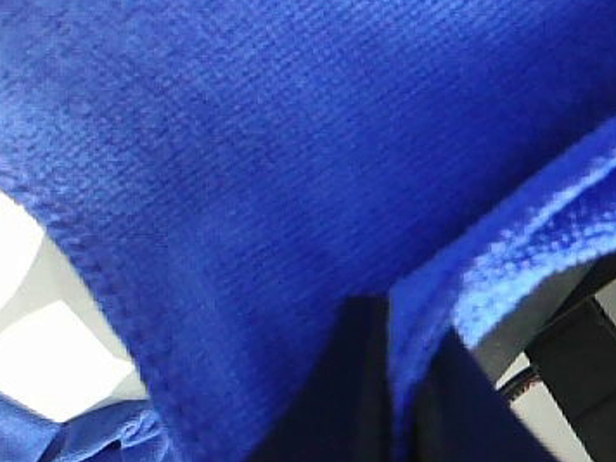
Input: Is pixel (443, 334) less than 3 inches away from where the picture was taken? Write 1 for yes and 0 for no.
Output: 0
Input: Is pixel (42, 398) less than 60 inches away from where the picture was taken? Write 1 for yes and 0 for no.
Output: 1
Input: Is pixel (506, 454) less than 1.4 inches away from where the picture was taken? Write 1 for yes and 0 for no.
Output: 0
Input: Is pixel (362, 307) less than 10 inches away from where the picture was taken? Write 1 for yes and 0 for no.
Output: 1
